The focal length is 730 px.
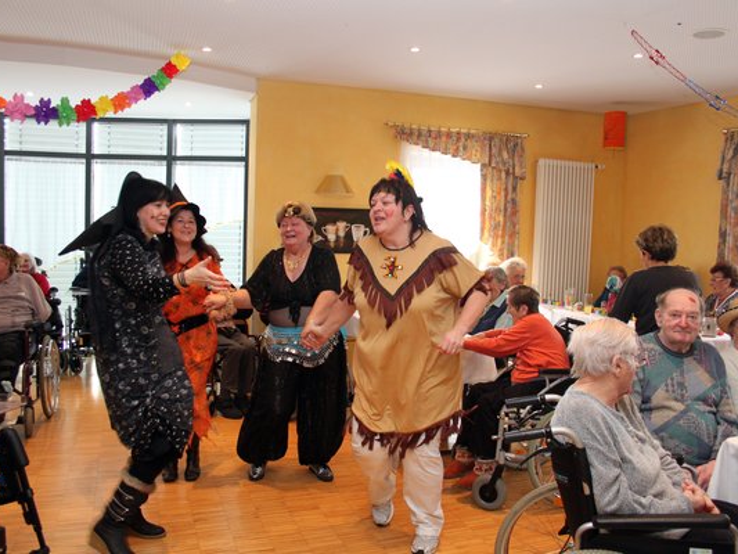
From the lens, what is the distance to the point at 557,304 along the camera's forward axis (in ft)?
25.0

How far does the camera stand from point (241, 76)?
6.93 metres

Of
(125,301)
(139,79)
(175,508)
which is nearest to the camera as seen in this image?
(125,301)

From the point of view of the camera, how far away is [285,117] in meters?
7.10

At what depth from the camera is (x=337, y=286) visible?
3.87m

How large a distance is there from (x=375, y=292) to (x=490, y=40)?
320 centimetres

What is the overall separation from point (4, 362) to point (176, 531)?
217 centimetres

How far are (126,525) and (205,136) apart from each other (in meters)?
7.01

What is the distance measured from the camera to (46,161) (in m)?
9.25

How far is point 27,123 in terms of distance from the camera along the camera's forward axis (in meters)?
9.16

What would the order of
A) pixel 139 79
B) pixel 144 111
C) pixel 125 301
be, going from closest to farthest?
pixel 125 301 < pixel 139 79 < pixel 144 111

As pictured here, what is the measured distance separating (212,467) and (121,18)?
3.22 meters

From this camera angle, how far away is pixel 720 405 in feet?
9.01

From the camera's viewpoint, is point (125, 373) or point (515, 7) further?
point (515, 7)

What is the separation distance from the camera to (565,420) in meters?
2.11

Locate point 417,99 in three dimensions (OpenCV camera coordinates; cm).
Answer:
(50, -183, 755)

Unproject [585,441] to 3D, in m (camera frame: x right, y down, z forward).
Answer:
(0.60, 0.46, 2.05)

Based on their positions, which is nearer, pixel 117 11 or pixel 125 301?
pixel 125 301

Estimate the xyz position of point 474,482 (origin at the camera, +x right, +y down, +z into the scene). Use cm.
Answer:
(53, 104, 370)

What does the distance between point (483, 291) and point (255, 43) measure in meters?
3.67

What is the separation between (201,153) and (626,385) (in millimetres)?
8010

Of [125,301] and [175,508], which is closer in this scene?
[125,301]

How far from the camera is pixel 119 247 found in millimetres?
2795
